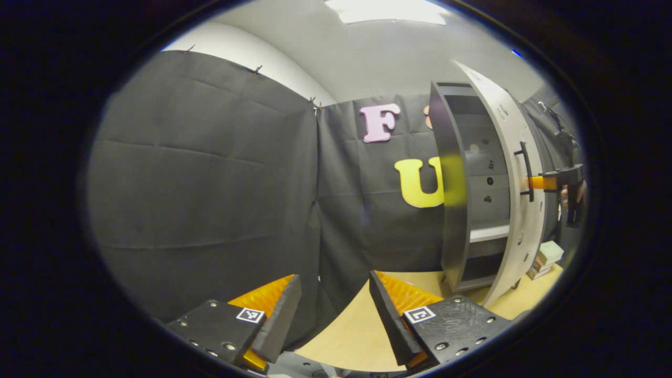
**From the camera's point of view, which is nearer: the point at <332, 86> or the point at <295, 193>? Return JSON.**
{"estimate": "point at <295, 193>"}

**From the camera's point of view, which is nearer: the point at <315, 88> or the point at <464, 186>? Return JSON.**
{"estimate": "point at <464, 186>"}

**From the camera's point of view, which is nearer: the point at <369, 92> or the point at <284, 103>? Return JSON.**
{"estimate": "point at <284, 103>"}

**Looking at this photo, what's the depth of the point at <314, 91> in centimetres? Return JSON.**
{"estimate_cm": 246}

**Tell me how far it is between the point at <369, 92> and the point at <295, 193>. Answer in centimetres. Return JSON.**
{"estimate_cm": 298}

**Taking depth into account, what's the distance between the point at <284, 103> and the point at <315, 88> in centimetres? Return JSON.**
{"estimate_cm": 198}

